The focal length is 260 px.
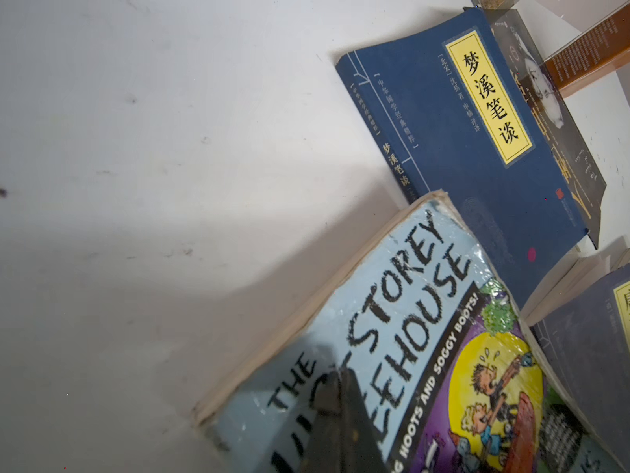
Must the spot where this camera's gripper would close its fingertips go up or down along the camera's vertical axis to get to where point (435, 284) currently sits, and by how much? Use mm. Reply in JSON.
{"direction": "up", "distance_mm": 28}

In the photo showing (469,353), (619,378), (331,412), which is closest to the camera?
(331,412)

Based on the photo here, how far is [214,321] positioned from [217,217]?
38 millimetres

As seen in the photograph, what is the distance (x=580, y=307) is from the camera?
0.188 metres

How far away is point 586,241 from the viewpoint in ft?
0.782

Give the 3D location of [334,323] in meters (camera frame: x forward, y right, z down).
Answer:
(0.100, 0.008, 0.031)

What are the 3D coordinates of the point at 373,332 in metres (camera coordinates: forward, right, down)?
(0.104, 0.024, 0.035)

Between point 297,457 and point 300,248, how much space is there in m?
0.071

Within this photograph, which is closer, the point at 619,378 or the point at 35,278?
the point at 35,278

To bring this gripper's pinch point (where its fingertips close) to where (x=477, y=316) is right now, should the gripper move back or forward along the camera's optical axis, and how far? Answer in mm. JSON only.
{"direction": "forward", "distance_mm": 27}

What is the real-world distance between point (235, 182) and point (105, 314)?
0.061 meters

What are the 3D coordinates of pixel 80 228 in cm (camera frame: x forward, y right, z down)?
(9.3, -7.6, -0.3)

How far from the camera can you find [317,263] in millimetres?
123

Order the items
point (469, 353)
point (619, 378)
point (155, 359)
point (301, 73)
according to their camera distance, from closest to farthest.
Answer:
point (155, 359) → point (469, 353) → point (301, 73) → point (619, 378)

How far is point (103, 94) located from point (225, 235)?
0.207 ft

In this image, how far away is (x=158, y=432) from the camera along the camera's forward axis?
94 mm

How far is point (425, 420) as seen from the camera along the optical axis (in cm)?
10.3

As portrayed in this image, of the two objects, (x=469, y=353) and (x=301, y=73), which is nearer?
(x=469, y=353)

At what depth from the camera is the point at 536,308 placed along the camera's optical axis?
18.4 cm

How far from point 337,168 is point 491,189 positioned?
0.120m

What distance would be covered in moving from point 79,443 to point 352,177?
0.138 meters

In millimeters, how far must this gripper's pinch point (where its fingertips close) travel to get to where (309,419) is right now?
14

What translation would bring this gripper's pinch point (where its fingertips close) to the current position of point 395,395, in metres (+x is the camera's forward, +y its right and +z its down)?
(0.005, 0.023, 0.008)

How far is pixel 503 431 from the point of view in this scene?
0.117 meters

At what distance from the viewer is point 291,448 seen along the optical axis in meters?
0.090

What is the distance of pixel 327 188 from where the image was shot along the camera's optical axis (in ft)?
0.435

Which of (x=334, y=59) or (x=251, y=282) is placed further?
(x=334, y=59)
